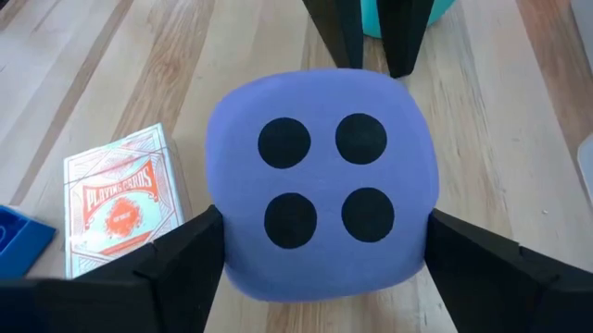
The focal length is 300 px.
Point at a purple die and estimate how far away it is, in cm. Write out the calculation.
Pixel: (321, 171)
Endpoints: (307, 71), (339, 296)
Size in the image = √((339 − 307)² + (296 − 71)²) = 227 px
Actual size ≈ 7.5 cm
Distance = focal length × actual size / size in the image = 300 × 7.5 / 227 = 9.9 cm
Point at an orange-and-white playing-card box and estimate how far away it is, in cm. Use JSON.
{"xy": [122, 189], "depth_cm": 18.0}
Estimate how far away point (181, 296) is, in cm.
7.1
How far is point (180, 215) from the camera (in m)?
0.169
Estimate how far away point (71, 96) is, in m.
0.245
